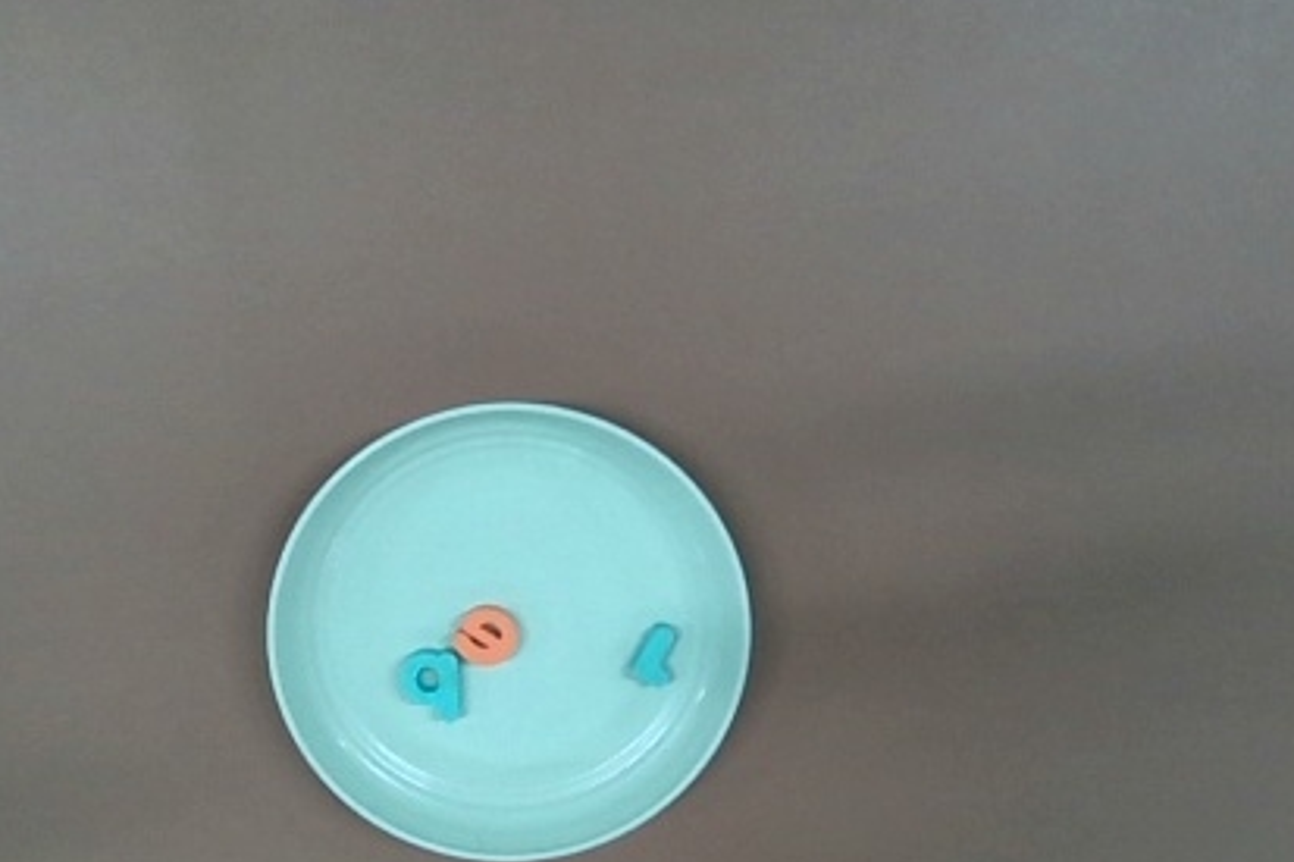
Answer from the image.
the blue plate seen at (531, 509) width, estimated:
19.8 centimetres.
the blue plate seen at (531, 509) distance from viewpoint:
50.4 centimetres.
